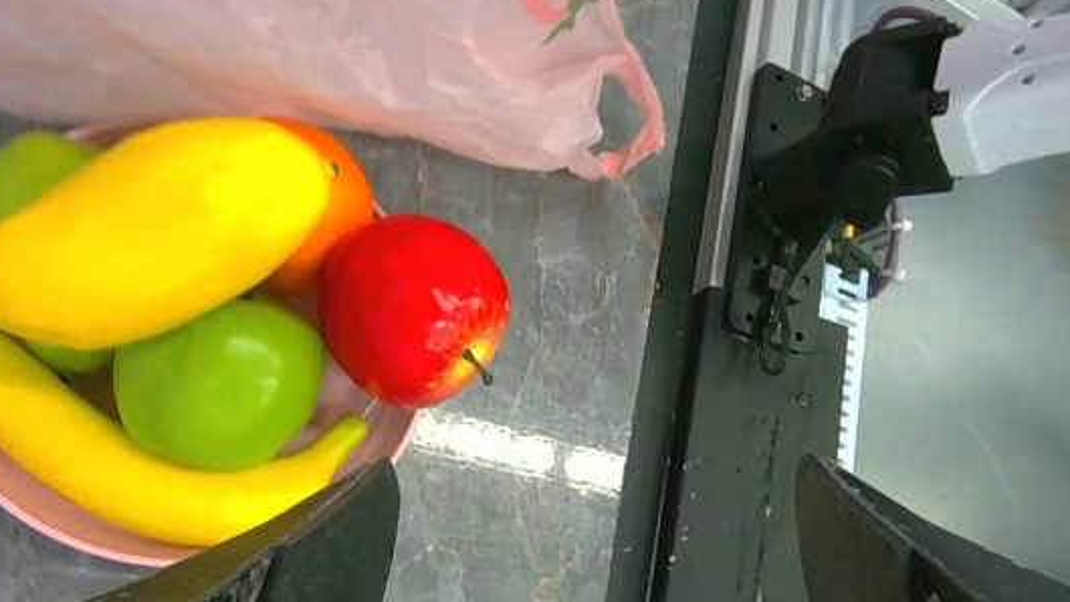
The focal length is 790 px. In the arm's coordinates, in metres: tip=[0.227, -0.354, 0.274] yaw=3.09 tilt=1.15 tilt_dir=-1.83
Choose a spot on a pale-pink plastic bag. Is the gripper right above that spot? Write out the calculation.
Pale-pink plastic bag: pixel (455, 23)
Spot straight below the gripper: (378, 530)
Error right in the picture ≈ -0.005 m, ignoring height (the point only appears right of the landing spot because of the viewpoint)
Error up in the picture ≈ 0.177 m
Picture right, in the arm's axes = (cos(yaw), sin(yaw)) = (cos(3.09), sin(3.09)) = (-0.999, 0.052)
Picture up, in the arm's axes = (-sin(yaw), cos(yaw)) = (-0.052, -0.999)
Move = error right × picture right + error up × picture up = -0.005 × (-0.999, 0.052) + 0.177 × (-0.052, -0.999) = (-0.004, -0.177) m
Target = tip + move = (0.227, -0.354) + (-0.004, -0.177) = (0.223, -0.531) m
Distance to move = √((-0.004)² + (-0.177)²) = 0.177 m
Lined up (within 0.02 m)? 0.177 ≥ 0.02, so no
